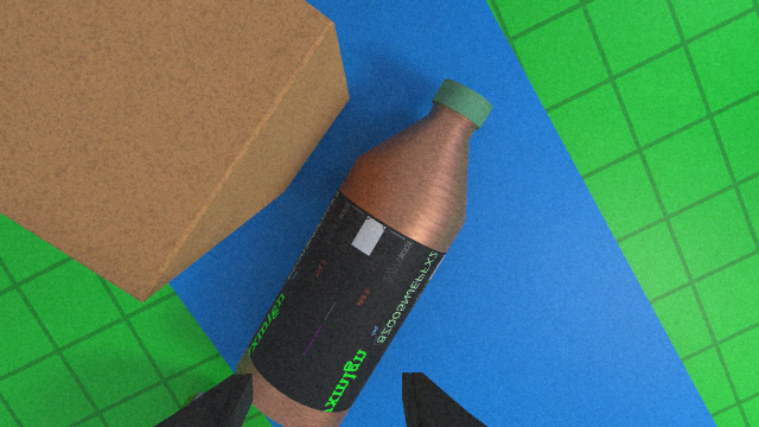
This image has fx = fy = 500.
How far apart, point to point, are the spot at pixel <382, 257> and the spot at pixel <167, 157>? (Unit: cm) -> 15.4
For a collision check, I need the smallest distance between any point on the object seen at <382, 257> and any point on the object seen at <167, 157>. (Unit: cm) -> 2.3
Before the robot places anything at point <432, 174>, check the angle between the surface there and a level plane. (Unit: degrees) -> 29
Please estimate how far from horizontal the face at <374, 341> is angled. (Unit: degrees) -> 36
